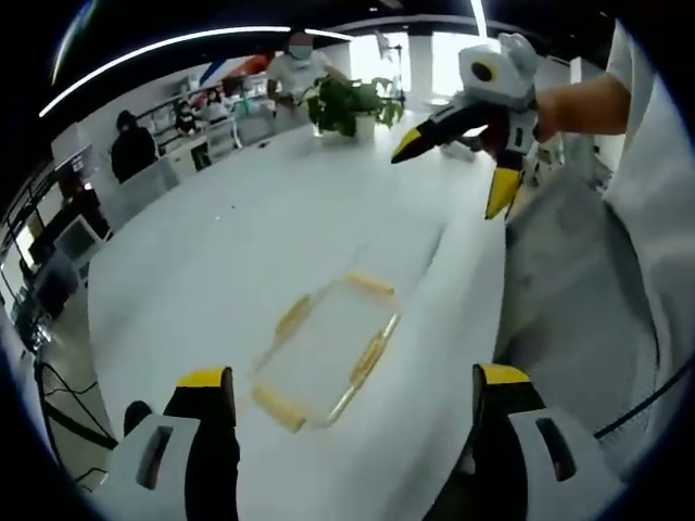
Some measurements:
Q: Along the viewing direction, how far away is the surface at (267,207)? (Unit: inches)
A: About 19.2 in
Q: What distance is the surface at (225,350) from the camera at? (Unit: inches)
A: About 9.5 in
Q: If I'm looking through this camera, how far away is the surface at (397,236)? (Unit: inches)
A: About 14.8 in
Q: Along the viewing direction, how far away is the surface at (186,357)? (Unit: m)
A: About 0.229 m
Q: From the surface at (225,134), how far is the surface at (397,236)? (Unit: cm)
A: About 302.5 cm
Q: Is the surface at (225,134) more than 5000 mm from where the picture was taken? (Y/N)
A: N
